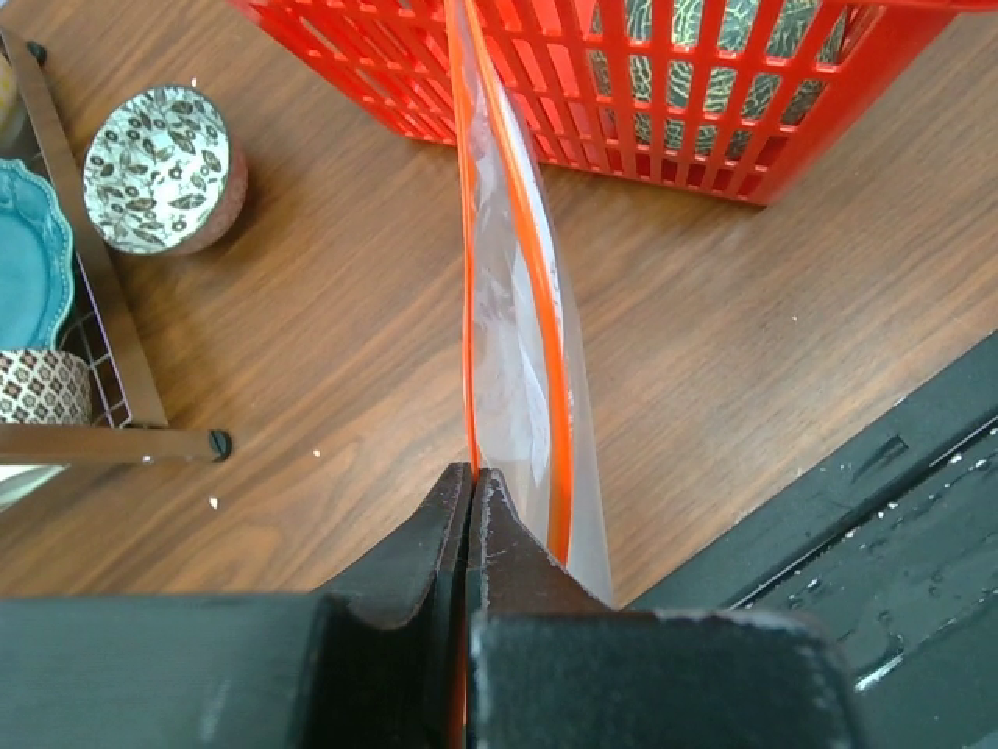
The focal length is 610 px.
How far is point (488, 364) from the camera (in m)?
0.146
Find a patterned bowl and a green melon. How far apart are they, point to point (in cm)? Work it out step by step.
Patterned bowl: at (164, 170), depth ≈ 44.4 cm
Green melon: at (729, 39), depth ≈ 20.4 cm
Difference in the image plane ≈ 33.1 cm
Depth difference = 44.4 − 20.4 = 24.0 cm
Straight-line distance = √(difference in the image plane² + depth difference²) = √(33.1² + 24.0²) = 40.9 cm
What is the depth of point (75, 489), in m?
0.455
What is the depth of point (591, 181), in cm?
38.2
